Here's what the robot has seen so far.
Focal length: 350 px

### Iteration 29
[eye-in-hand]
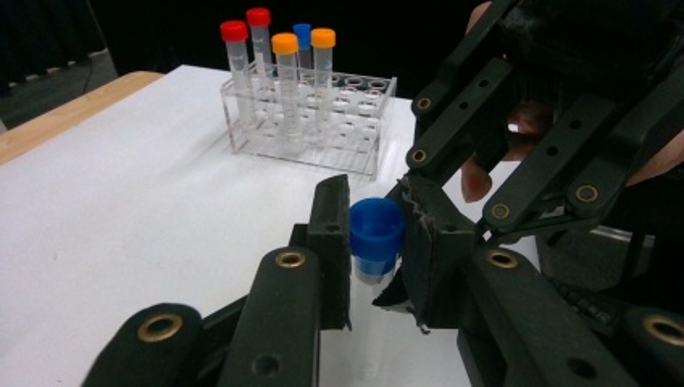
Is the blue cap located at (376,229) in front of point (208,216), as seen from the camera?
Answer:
yes
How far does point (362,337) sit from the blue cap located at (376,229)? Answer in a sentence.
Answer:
The vector from the blue cap located at (376,229) to point (362,337) has a length of 14.7 cm.
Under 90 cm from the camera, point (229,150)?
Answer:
yes

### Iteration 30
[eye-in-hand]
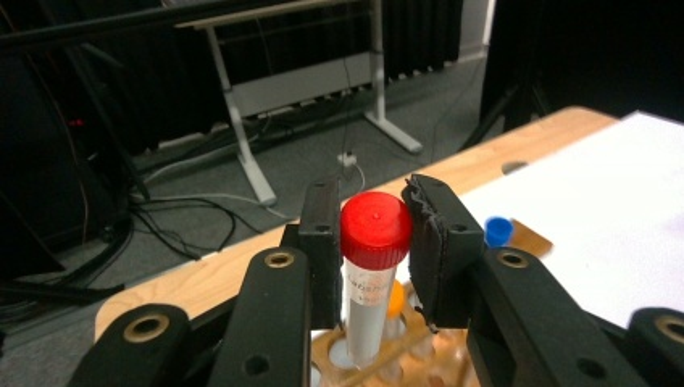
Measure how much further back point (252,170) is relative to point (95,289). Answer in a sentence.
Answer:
The front-to-back separation from point (95,289) back to point (252,170) is 46.4 cm.
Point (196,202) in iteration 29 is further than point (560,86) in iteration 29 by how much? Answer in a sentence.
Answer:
Behind point (560,86) in iteration 29, at a greater camera distance, sits point (196,202) in iteration 29, by 18.9 cm.
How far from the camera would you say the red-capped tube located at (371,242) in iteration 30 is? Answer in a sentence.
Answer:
In camera coordinates, the red-capped tube located at (371,242) in iteration 30 has a depth of 8.3 cm.
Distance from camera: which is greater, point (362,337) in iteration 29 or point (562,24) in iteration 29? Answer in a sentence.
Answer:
Ranking point (362,337) in iteration 29 and point (562,24) in iteration 29 by depth, the farther comes out as point (362,337) in iteration 29.
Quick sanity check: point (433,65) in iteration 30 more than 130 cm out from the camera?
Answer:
yes
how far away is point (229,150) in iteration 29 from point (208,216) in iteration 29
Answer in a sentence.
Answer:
The straight-line distance between point (208,216) in iteration 29 and point (229,150) in iteration 29 is 10.2 cm.
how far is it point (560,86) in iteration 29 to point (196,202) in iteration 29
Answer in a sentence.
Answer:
The distance from point (560,86) in iteration 29 to point (196,202) in iteration 29 is 28.3 cm.
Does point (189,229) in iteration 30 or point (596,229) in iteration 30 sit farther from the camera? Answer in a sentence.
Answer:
As for point (189,229) in iteration 30 and point (596,229) in iteration 30, the farther away is point (189,229) in iteration 30.
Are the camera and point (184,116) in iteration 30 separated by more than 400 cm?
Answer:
no
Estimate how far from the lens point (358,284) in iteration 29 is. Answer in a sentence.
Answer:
Point (358,284) in iteration 29 has a depth from the camera of 24.9 cm.
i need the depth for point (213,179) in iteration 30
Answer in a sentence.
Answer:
Point (213,179) in iteration 30 has a depth from the camera of 165.7 cm.
